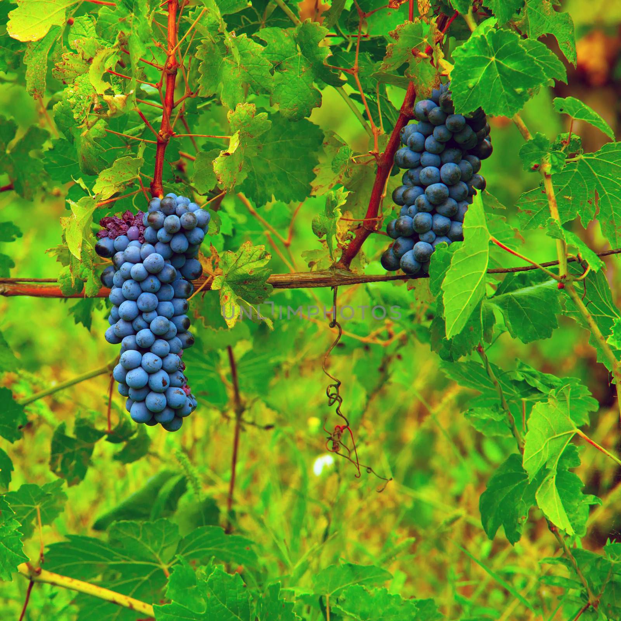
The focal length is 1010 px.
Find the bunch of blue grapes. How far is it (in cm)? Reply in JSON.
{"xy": [155, 309], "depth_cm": 71.2}
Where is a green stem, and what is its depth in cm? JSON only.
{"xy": [502, 398], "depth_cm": 84.8}
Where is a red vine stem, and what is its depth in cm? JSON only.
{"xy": [379, 181], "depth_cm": 80.8}
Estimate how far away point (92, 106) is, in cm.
74.0
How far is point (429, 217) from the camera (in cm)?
76.1
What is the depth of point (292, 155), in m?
0.892
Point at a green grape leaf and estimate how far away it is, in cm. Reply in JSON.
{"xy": [467, 271], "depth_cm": 69.6}
